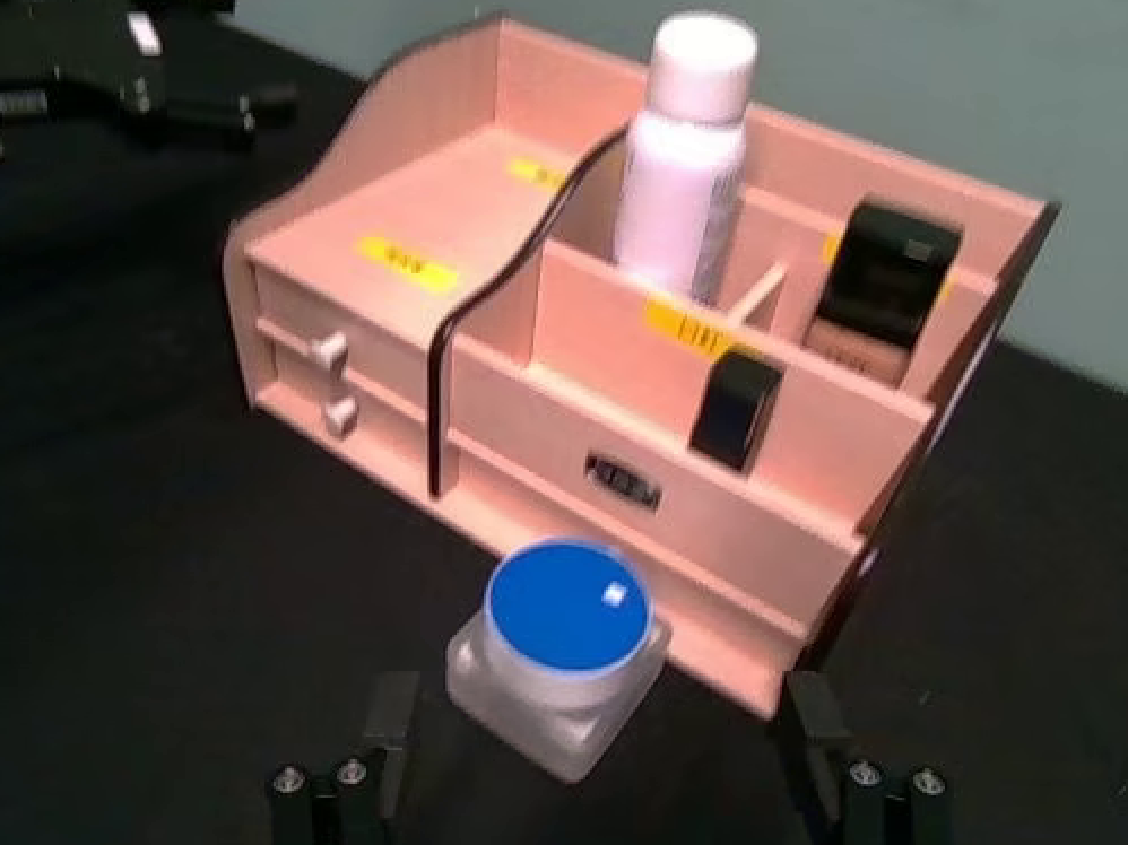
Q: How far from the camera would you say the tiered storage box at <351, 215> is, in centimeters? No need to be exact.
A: Looks like 39 cm.
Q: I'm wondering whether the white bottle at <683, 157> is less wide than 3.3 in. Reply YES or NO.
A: YES
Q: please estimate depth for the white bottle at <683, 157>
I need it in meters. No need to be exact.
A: 0.31 m or so.
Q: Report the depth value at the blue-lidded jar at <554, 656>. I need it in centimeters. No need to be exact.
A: It's roughly 27 cm from the lens.
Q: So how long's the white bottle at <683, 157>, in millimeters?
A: Roughly 98 mm.
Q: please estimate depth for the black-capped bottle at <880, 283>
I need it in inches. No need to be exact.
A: The black-capped bottle at <880, 283> sits about 12 in away.
